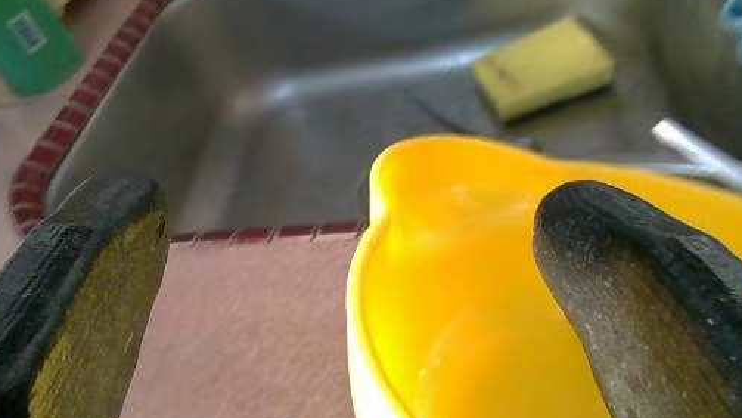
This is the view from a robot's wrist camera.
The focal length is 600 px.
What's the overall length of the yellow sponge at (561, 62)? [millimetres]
95 millimetres.
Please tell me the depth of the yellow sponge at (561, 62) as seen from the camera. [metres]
0.471 metres.
